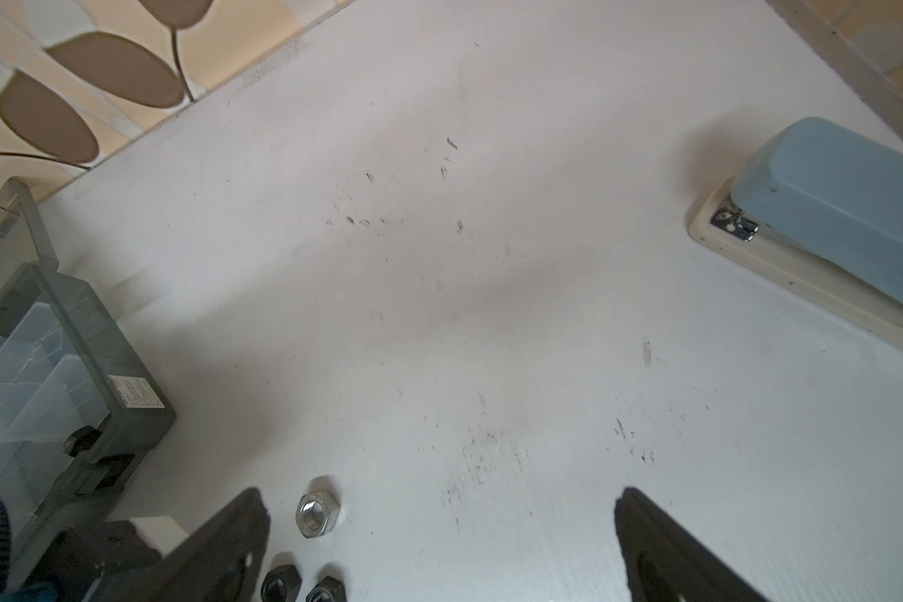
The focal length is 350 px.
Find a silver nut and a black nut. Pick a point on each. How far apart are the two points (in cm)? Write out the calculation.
Silver nut: pixel (318, 509), depth ≈ 23.7 cm
Black nut: pixel (325, 601), depth ≈ 22.1 cm
Gap across the image ≈ 4.6 cm
Depth gap = 23.7 − 22.1 = 1.6 cm
Straight-line distance = √(gap across the image² + depth gap²) = √(4.6² + 1.6²) = 4.9 cm
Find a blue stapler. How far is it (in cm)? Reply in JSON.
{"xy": [823, 213], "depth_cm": 14.7}
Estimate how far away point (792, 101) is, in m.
0.216
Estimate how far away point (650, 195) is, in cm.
22.6
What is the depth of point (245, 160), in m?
0.338
